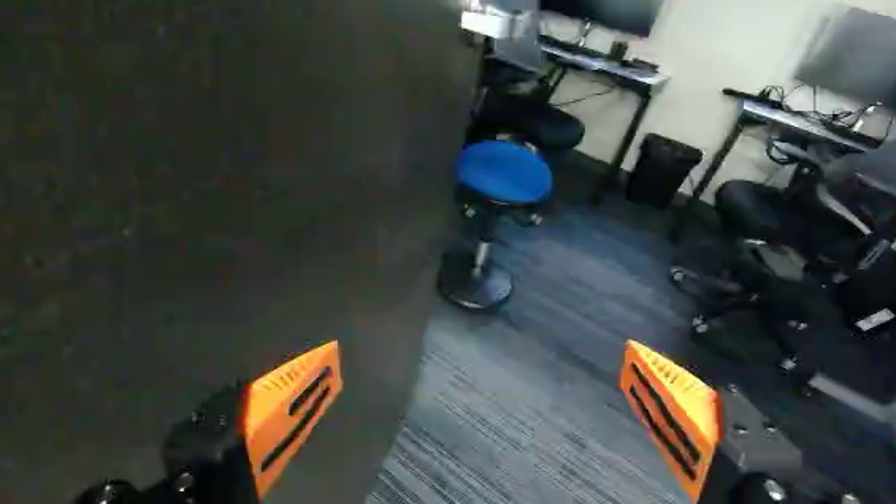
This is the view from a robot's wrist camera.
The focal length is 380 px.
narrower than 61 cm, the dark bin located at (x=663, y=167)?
yes
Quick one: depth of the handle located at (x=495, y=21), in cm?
Estimated at 42.1 cm.
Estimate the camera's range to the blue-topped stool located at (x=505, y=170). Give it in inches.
Approximately 47.3 in.
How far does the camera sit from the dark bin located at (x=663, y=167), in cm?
The depth is 242.5 cm.
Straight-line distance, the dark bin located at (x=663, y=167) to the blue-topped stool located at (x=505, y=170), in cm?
About 169.2 cm.
